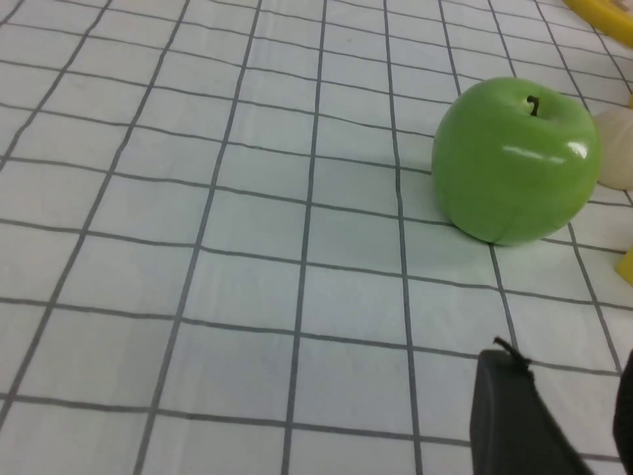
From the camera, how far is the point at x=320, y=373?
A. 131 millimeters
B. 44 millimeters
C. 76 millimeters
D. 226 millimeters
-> D
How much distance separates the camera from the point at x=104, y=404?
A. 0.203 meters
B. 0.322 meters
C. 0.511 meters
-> A
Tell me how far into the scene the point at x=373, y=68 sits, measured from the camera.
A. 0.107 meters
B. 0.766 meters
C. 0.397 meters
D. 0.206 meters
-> C
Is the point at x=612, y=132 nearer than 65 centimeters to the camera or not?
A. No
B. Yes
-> B
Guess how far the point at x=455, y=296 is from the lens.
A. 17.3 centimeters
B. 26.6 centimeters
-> B
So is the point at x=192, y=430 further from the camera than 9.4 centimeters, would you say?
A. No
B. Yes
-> B
